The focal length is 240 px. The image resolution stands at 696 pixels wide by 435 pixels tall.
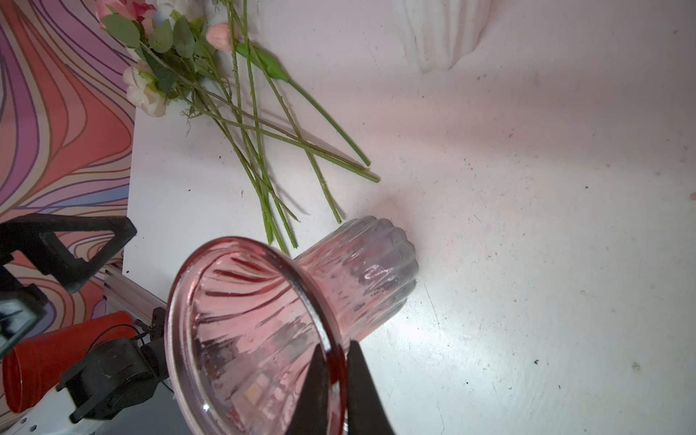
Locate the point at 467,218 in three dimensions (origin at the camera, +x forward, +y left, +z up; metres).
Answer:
(0.252, -0.139, -0.002)

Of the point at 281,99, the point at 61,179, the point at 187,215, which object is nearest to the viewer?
the point at 281,99

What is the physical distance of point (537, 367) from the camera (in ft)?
0.754

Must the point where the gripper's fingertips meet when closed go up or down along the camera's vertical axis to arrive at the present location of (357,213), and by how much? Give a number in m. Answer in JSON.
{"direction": "up", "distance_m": 0.054}

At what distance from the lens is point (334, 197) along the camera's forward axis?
0.318 metres

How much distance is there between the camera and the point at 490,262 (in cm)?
24.4

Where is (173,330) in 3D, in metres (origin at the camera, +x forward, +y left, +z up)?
(0.121, 0.080, -0.053)

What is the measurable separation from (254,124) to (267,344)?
0.320 metres

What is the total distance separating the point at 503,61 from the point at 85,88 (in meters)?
0.713

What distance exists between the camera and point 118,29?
1.190 feet

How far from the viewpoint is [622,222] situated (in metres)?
0.203

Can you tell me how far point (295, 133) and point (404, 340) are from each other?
28.5 cm

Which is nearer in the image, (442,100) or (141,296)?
(442,100)

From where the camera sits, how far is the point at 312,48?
327 mm

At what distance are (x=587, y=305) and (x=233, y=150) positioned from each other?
18.06 inches

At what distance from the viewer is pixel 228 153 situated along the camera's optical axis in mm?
399

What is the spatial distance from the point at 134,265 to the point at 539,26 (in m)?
0.733

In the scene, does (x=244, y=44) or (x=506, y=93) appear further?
(x=244, y=44)

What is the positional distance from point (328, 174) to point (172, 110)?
0.354 metres

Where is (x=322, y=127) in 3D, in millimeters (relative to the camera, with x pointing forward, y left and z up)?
(323, 15, 111)

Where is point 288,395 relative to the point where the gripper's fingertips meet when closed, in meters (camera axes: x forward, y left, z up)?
(0.028, 0.022, -0.034)

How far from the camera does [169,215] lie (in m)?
0.468

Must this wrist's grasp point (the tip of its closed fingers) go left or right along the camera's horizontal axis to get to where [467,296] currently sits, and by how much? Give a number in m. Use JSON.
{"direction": "right", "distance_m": 0.141}

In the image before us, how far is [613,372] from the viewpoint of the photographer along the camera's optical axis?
207mm

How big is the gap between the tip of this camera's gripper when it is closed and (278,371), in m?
0.057

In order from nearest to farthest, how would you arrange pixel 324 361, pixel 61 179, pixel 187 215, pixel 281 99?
1. pixel 324 361
2. pixel 281 99
3. pixel 187 215
4. pixel 61 179

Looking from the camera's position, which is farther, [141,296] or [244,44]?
[141,296]
